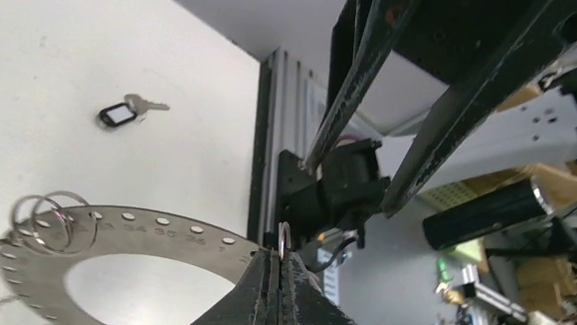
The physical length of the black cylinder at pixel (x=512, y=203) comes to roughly 8.3 inches.
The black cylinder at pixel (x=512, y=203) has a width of 2.5 inches.
